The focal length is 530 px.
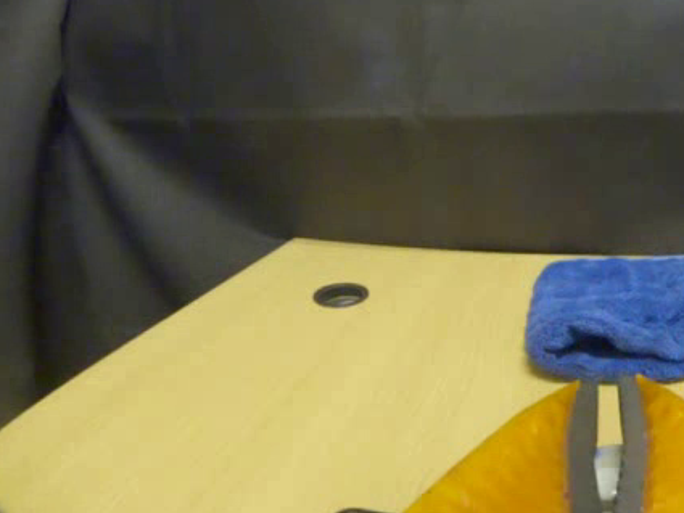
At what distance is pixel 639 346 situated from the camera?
32.4cm

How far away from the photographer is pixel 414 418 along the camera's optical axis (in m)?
0.344

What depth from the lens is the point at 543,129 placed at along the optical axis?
51.2cm

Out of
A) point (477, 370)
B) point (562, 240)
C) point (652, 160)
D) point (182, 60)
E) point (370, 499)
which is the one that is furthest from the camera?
point (182, 60)

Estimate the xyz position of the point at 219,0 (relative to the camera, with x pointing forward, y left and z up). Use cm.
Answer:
(58.9, 19.5, 34.1)

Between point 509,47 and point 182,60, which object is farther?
point 182,60

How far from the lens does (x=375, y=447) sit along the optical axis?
12.63 inches

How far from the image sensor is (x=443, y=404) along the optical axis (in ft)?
1.161

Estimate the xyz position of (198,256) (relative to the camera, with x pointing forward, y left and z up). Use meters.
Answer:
(0.763, 0.222, -0.010)

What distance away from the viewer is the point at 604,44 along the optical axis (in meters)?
0.447

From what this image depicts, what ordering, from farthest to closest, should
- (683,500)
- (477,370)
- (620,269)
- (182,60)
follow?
1. (182,60)
2. (620,269)
3. (477,370)
4. (683,500)

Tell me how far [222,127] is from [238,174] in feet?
0.236

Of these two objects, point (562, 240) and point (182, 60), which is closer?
point (562, 240)

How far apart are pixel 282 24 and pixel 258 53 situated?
0.165 feet

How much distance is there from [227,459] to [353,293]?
0.276 meters

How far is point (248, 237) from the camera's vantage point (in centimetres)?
73.9

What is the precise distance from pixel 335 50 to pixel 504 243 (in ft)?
1.081

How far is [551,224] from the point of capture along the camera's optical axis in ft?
1.818

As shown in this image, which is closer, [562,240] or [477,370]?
[477,370]

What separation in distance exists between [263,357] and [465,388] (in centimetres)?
17.9

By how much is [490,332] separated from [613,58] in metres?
0.351

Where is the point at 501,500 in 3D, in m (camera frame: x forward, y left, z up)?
(0.087, -0.023, -0.054)

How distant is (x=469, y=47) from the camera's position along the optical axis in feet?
1.679
